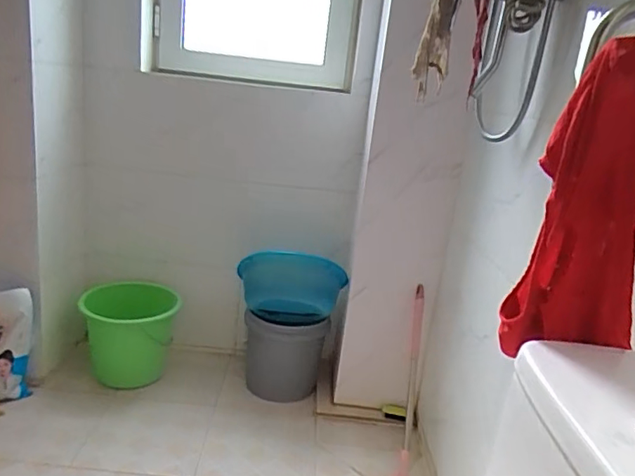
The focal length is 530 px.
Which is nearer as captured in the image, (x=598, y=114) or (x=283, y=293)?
(x=598, y=114)

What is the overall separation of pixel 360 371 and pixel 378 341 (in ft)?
0.370

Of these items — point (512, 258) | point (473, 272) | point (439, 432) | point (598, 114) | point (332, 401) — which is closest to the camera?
point (598, 114)

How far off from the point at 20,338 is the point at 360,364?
101.4 cm

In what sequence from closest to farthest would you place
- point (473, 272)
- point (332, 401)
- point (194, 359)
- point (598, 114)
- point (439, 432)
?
point (598, 114), point (473, 272), point (439, 432), point (332, 401), point (194, 359)

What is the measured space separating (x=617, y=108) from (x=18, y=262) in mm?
1661

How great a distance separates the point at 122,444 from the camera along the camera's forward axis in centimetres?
144.0

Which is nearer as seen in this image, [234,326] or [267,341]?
[267,341]

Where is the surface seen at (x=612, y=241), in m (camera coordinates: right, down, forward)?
(0.287, 0.003, 0.522)

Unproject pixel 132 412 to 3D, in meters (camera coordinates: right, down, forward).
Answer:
(-0.560, 0.528, 1.599)

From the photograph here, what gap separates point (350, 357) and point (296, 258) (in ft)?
1.234

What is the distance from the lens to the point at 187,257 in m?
1.866

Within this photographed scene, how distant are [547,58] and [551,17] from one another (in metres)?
0.064

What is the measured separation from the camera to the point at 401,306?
1553 millimetres

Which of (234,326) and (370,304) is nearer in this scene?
(370,304)

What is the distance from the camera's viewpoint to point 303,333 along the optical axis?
159.4 centimetres

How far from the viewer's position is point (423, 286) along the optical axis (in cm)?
148.2

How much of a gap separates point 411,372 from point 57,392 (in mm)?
1094

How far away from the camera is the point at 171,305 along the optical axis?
1.665m

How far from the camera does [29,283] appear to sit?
1643 millimetres

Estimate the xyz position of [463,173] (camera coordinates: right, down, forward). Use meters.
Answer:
(0.363, -0.159, 1.322)

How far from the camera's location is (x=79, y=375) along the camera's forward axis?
5.708 feet

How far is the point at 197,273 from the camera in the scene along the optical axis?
1.866m
